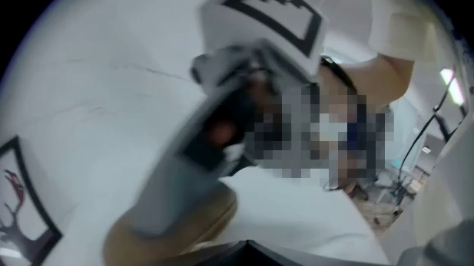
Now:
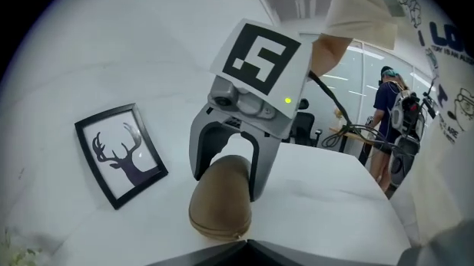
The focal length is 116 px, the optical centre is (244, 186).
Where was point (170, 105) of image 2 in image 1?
[69, 127]
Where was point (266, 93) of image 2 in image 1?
moved
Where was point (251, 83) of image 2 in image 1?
moved
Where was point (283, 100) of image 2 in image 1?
moved
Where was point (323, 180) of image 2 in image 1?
[285, 236]
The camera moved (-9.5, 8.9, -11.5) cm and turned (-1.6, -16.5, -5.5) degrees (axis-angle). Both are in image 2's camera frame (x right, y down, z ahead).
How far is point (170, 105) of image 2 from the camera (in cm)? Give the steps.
Match in image 1: (69, 127)
Lens distortion: too large to triangulate
Depth by eye ≈ 27.8 cm
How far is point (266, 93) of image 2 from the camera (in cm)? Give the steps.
Match in image 1: it moved, so can't triangulate
Depth by eye ≈ 8.1 cm
